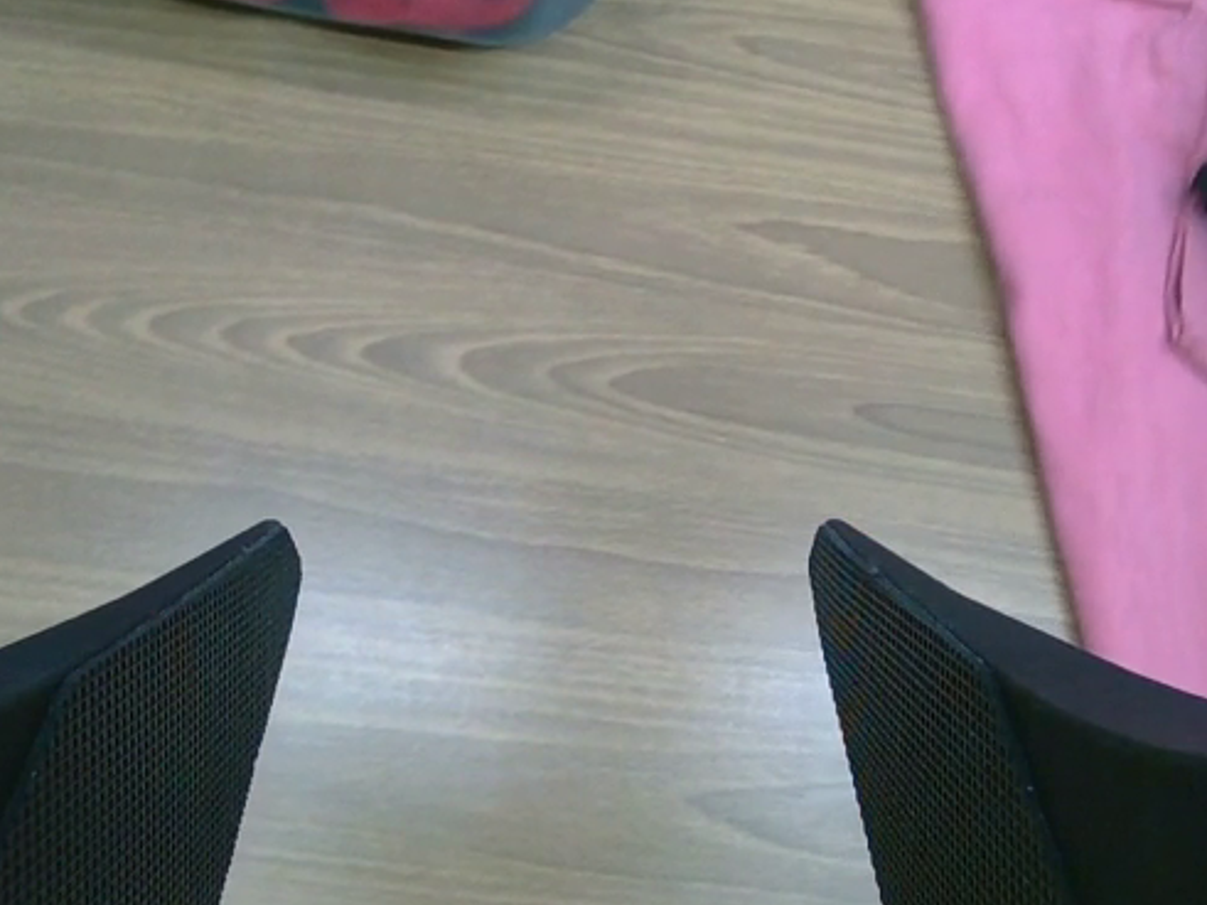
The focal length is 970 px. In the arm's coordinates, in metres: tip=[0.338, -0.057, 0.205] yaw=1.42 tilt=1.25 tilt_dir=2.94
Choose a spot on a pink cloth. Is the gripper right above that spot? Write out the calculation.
Pink cloth: pixel (1191, 350)
Spot straight below the gripper: (494, 682)
Offset right in the image ≈ 0.281 m
Offset up in the image ≈ 0.134 m
Image right, in the arm's axes = (cos(yaw), sin(yaw)) = (cos(1.42), sin(1.42)) = (0.150, 0.989)
Image up, in the arm's axes = (-sin(yaw), cos(yaw)) = (-0.989, 0.150)
Move = offset right × image right + offset up × image up = 0.281 × (0.150, 0.989) + 0.134 × (-0.989, 0.150) = (-0.090, 0.298) m
Goal = tip + move = (0.338, -0.057) + (-0.090, 0.298) = (0.248, 0.241) m
Distance to move = √((-0.090)² + 0.298²) = 0.311 m
Lined up (within 0.02 m)? 0.311 ≥ 0.02, so no
